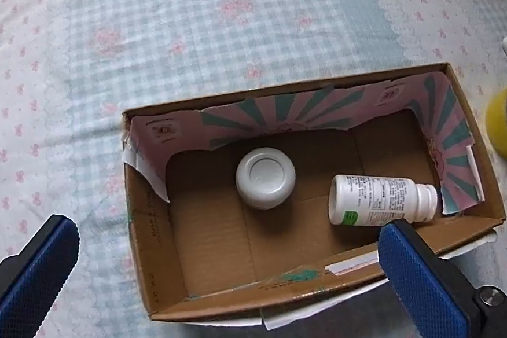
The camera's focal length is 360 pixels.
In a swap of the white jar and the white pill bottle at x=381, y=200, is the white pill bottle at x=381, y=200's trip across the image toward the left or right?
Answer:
left
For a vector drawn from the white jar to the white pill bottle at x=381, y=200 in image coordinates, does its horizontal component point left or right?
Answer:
right
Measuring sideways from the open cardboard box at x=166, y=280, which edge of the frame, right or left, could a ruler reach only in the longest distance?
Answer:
right
